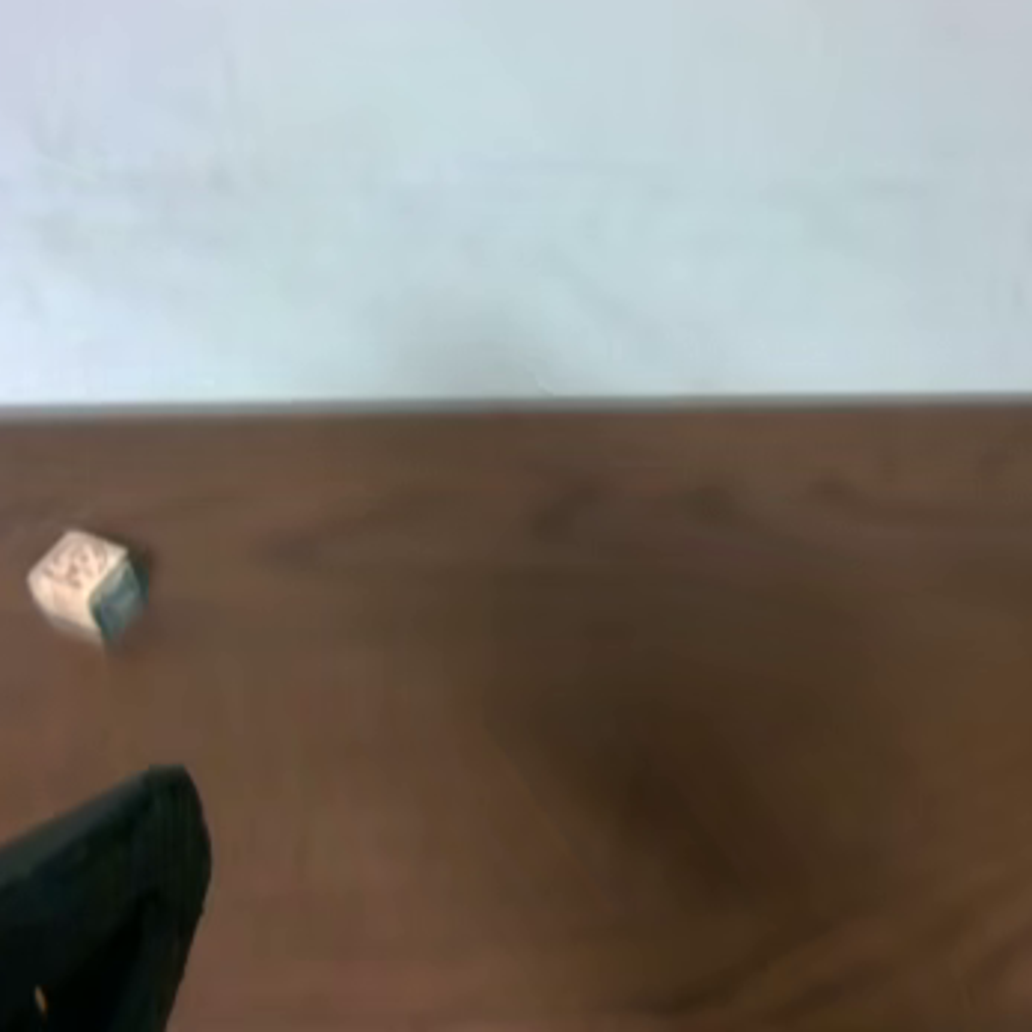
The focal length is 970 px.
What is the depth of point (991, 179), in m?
0.51
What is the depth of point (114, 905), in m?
0.08
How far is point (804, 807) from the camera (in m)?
0.44
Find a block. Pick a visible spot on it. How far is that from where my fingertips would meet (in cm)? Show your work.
Where the fingertips would meet: at (661, 847), depth ≈ 9.5 cm
Block: at (87, 584), depth ≈ 42.6 cm
Forward = object depth - fingertip depth = 42.6 - 9.5 = 33.1 cm
Right of the fingertips ≈ -25.6 cm
Down from the fingertips ≈ 0.6 cm
Distance = √(forward² + right² + down²) = √(33.1² + (-25.6)² + 0.6²) = 41.8 cm
